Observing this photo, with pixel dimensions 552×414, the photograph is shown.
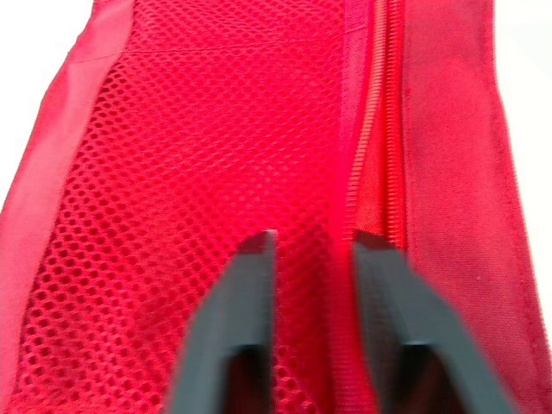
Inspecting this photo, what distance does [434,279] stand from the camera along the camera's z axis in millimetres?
98

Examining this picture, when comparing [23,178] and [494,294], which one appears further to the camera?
[23,178]

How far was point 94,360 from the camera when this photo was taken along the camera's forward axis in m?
0.101

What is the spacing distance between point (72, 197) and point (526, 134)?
16.3 cm

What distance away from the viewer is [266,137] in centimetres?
12.5

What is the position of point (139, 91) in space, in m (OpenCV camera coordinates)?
(-0.057, -0.048, 0.140)

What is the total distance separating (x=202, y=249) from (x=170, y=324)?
2.5 centimetres

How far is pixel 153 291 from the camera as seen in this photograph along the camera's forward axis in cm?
10.9

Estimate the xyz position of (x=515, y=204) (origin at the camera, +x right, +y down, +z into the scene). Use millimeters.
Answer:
(73, -1, 103)

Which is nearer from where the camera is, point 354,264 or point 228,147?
point 354,264

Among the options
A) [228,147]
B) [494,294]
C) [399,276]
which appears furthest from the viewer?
[228,147]

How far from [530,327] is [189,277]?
0.321 feet

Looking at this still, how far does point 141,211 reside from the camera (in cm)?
12.0

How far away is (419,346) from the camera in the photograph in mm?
58

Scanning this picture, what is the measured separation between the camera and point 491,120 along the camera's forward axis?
0.114 m

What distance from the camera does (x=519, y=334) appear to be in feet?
0.294

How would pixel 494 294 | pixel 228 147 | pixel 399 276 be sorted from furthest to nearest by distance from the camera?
pixel 228 147
pixel 494 294
pixel 399 276

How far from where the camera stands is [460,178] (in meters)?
0.109

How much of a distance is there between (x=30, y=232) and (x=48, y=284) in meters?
0.023

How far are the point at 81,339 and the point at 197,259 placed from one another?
0.141 ft

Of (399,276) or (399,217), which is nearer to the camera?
(399,276)

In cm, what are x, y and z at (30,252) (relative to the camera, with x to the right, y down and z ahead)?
(-8.6, 1.6, 11.7)
